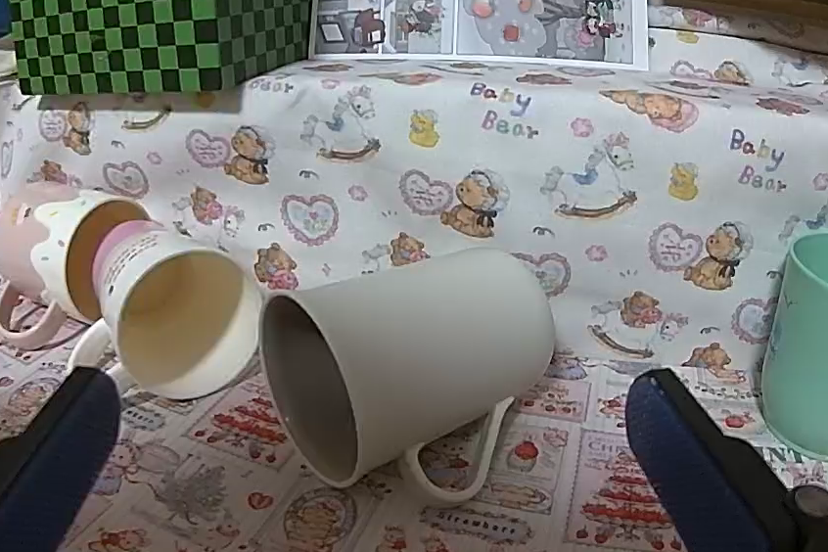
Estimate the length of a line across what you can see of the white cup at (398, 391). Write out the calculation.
True size ≈ 12.6 cm
Edge pixels: (282, 418), (551, 356)
Size in pixels = sqrt((551 - 282)^2 + (418 - 356)^2) = 276 px
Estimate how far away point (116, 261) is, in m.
0.285
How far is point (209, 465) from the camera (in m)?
0.239
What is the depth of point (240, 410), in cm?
27.7
